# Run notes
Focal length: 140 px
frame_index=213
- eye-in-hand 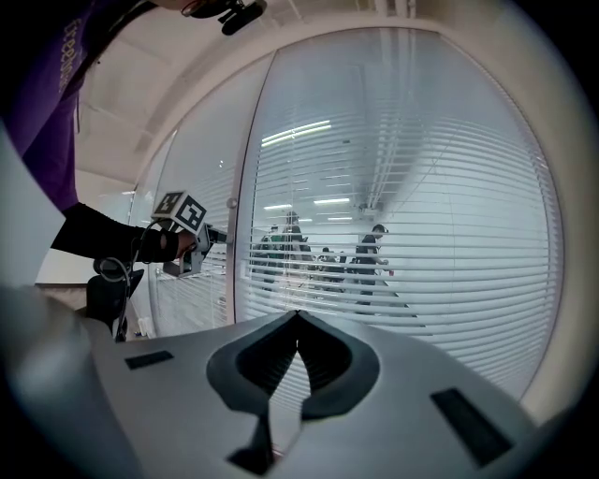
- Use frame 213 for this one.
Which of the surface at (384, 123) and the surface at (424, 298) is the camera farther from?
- Looking at the surface at (384, 123) and the surface at (424, 298), the one further back is the surface at (384, 123).
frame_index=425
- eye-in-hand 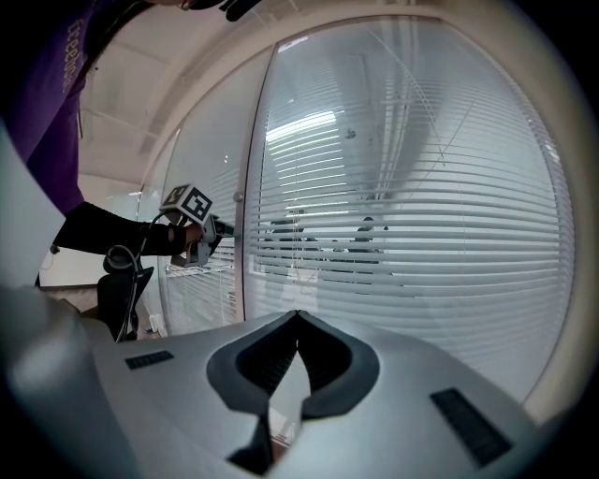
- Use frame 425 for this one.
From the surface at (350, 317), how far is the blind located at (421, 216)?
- The estimated distance from the blind located at (421, 216) to the surface at (350, 317) is 0.247m.
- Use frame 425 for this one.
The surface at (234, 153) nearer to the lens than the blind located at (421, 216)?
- no
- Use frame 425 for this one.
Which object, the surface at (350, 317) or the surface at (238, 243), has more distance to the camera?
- Between the surface at (350, 317) and the surface at (238, 243), the one lying at greater depth is the surface at (238, 243).
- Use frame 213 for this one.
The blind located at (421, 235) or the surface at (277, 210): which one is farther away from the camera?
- Between the surface at (277, 210) and the blind located at (421, 235), the one that lies farther from the camera is the surface at (277, 210).
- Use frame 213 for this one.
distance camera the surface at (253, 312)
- The surface at (253, 312) appears at a camera distance of 0.352m.
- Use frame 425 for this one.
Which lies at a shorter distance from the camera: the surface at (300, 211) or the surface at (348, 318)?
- In the depth comparison of the surface at (300, 211) and the surface at (348, 318), the closer one is the surface at (348, 318).
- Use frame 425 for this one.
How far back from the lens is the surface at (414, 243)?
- The depth at the surface at (414, 243) is 0.223m.
